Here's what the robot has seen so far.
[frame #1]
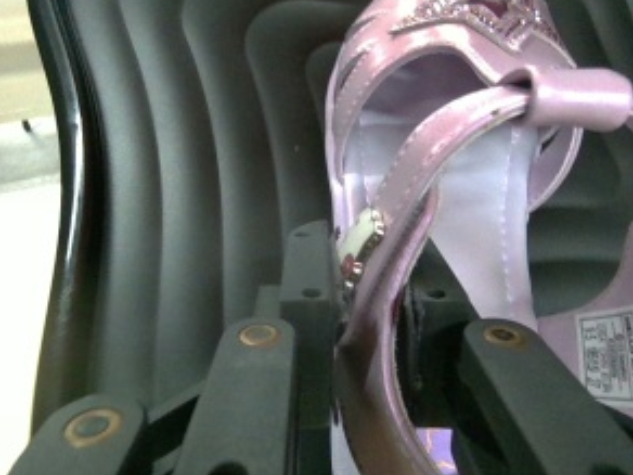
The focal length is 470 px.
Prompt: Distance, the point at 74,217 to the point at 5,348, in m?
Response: 0.195 m.

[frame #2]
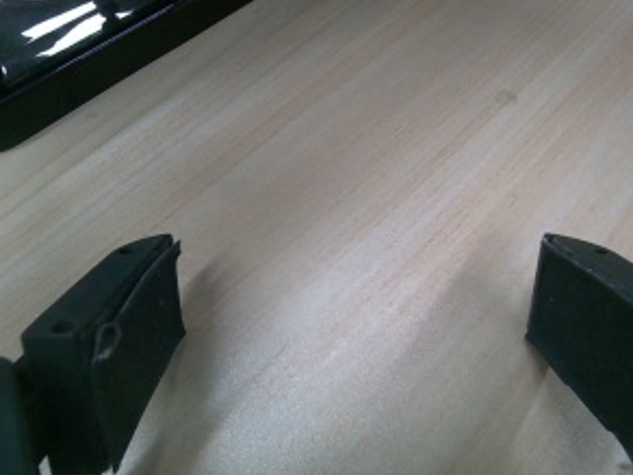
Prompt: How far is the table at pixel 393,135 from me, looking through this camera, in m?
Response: 0.129 m.

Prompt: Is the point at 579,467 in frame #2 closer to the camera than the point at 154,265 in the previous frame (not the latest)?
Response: Yep.

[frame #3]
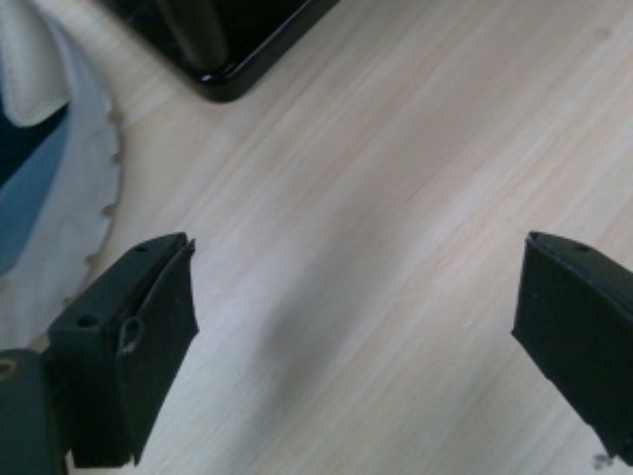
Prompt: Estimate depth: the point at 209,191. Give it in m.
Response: 0.168 m.

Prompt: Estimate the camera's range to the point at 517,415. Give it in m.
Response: 0.150 m.

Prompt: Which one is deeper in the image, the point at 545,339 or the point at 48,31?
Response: The point at 48,31.

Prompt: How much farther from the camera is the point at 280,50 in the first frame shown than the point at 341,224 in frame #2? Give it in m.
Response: 0.056 m.

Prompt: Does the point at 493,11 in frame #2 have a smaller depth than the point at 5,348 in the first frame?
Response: Yep.

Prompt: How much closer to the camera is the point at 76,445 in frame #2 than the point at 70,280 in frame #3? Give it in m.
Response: 0.093 m.

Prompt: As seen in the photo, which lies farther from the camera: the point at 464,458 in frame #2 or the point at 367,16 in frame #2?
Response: The point at 367,16 in frame #2.

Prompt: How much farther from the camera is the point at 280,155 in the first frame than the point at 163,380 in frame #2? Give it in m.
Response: 0.061 m.

